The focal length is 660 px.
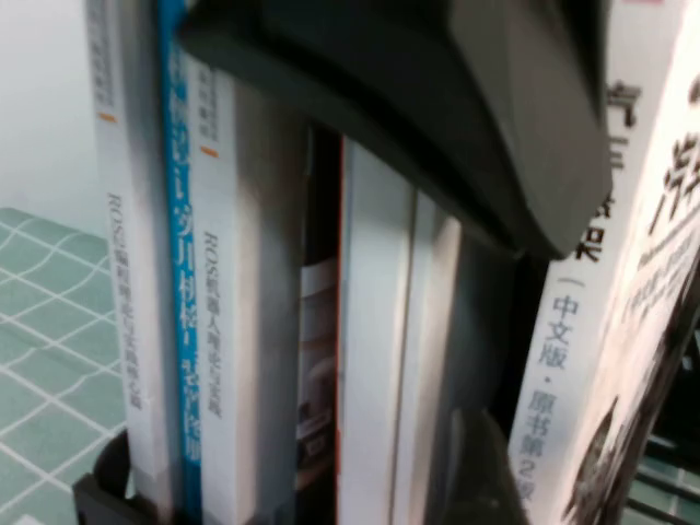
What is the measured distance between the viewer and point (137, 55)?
0.589 ft

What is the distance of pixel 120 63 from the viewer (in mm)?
180

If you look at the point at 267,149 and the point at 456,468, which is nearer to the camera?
the point at 456,468

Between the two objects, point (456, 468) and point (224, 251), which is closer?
point (456, 468)

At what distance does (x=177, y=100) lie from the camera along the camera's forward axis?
0.18 metres

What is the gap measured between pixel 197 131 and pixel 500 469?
122 millimetres

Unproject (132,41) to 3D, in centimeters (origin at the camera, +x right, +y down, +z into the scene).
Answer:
(-5.5, -6.1, 17.7)

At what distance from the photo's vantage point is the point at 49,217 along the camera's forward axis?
0.65 m

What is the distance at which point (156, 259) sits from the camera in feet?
0.68

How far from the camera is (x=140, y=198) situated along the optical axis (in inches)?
7.80

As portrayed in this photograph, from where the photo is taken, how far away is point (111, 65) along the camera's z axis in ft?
0.60

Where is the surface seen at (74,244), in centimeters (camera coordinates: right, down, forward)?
(-24.1, -2.3, 60.4)

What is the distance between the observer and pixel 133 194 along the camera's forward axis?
7.76 inches

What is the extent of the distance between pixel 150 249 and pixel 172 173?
1.06 inches

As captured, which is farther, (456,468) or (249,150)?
(249,150)

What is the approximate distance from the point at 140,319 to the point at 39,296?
362 millimetres

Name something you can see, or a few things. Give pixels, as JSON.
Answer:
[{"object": "white book", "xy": [569, 329]}]

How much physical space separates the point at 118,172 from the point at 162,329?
54 mm
